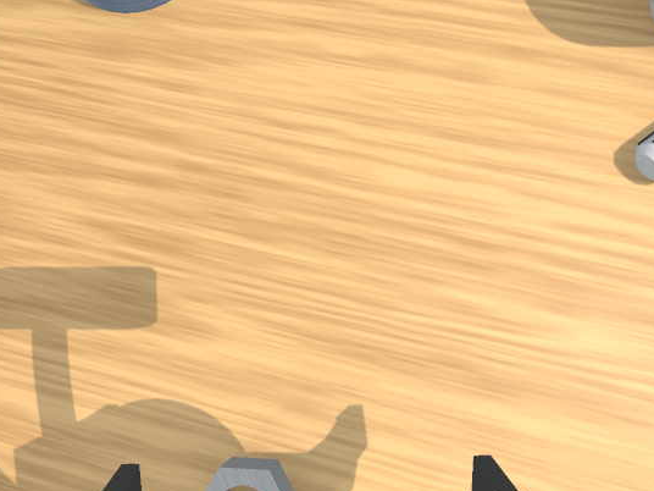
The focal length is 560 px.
Where along the depth axis is pixel (227, 82), counting from the camera, in metres? Number only.
Answer: 0.287
What's the camera's distance to pixel (193, 337), in metres? Number only.
Answer: 0.270
Less than 0.2 m from the camera: is that where pixel (104, 49) is? Write 1 for yes and 0 for no.
Answer: 0
